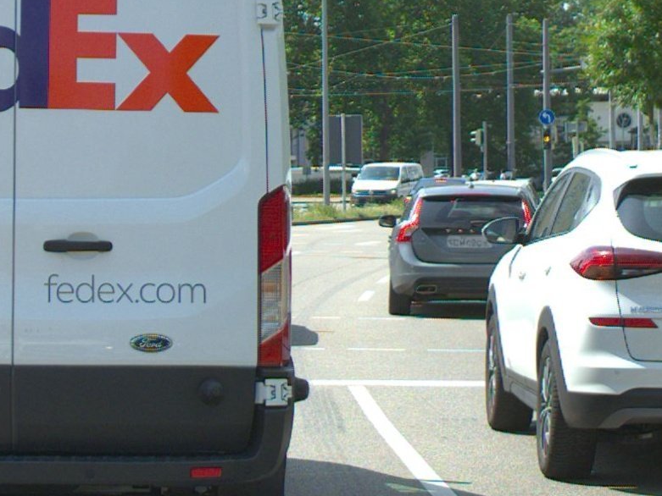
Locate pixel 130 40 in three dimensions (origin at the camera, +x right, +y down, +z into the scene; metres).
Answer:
(-0.68, -0.70, 9.86)

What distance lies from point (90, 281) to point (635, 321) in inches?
167

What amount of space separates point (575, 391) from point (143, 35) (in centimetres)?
491

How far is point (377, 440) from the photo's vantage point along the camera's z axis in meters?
16.6

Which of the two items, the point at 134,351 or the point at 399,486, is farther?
the point at 399,486

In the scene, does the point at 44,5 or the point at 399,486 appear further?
the point at 399,486

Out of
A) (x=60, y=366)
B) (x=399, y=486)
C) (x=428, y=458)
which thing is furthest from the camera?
(x=428, y=458)

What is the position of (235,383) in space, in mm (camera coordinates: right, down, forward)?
(-322, 453, 9813)

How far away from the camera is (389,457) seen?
15.6 meters

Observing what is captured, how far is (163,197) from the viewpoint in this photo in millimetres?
9831

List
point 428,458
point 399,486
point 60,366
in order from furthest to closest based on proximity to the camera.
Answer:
point 428,458 → point 399,486 → point 60,366

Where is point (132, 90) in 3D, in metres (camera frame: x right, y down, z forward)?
(-0.67, -0.53, 9.83)

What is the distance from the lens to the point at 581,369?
14.2 m

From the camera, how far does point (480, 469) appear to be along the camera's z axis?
15062 mm

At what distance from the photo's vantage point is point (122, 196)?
9.83m

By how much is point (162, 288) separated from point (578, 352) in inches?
197

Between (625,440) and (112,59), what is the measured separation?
190 inches

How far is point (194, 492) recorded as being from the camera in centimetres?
971

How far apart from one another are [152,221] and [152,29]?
652mm

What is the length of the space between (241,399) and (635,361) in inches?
162

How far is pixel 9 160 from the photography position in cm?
979

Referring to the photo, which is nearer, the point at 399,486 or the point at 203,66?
the point at 203,66

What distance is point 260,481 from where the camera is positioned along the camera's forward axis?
32.1 ft
